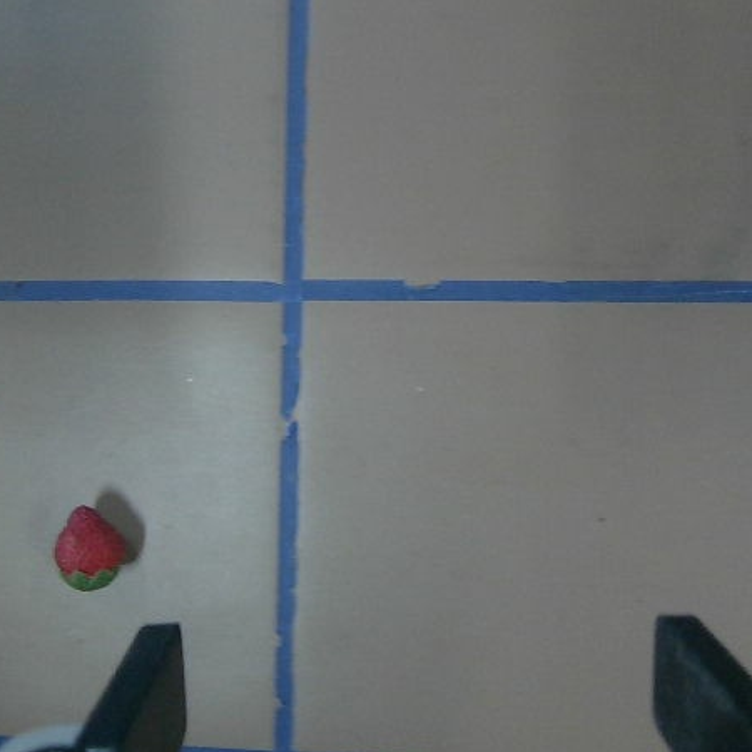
**Question:** The gripper must shift which way to line up with the strawberry, left or right? Answer in a sentence.
**Answer:** To grasp the strawberry, the jaws have to slide left.

**Question:** How far in the gripper's pointing direction does the strawberry lie beyond the fingertips? I need it in centimetres. Answer in a sentence.
**Answer:** The remaining forward travel before the fingers are even with the strawberry is 20.7 cm.

